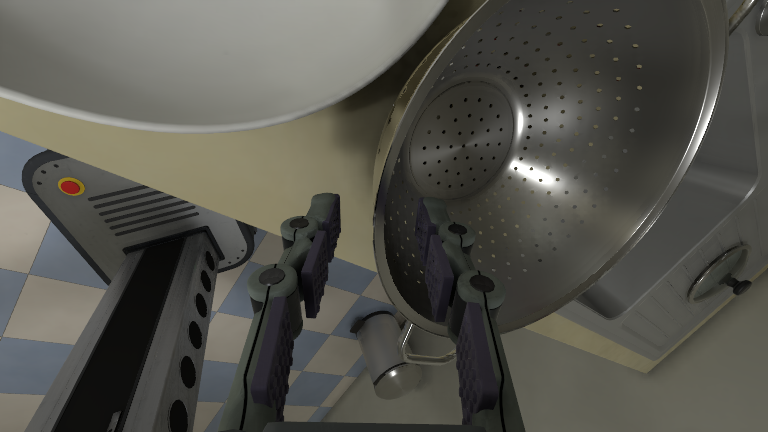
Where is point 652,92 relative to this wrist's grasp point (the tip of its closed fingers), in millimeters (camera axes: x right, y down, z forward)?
(189, -94, 68)

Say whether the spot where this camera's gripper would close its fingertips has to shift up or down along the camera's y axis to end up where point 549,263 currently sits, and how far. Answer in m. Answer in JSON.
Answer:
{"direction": "down", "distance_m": 0.035}

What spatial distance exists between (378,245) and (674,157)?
0.751 feet

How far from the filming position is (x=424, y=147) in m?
0.275

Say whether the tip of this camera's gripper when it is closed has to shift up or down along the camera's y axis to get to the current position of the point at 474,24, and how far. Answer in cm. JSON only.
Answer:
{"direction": "up", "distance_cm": 8.1}

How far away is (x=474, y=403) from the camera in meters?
0.071

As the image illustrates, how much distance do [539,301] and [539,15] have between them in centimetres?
21.0

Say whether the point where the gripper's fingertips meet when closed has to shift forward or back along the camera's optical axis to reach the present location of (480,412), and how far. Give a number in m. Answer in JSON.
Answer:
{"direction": "back", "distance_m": 0.071}

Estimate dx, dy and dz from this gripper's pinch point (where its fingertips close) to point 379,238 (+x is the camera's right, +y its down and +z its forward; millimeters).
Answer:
(0, 3, 10)

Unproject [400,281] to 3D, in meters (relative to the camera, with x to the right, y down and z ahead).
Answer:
(0.011, 0.043, 0.197)

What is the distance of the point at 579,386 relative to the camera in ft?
3.546

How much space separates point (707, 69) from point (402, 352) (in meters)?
0.255

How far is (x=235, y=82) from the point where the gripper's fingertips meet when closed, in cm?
10.2

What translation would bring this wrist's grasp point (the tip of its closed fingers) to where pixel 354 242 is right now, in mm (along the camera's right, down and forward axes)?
(-27, 18, 160)

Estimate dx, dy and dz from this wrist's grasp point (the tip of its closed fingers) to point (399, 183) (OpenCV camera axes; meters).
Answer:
(0.015, -0.035, 0.109)

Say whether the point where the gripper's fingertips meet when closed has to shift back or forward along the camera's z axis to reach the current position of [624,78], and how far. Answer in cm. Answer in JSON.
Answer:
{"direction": "forward", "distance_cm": 7.5}

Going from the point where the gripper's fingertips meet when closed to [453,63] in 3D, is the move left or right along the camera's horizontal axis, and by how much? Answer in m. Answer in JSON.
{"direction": "right", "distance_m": 0.051}

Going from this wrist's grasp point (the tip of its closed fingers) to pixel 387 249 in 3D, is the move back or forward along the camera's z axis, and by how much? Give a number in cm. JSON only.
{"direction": "forward", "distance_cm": 6.5}

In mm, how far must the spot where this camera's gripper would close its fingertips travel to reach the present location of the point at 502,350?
73

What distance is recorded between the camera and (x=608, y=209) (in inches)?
10.04
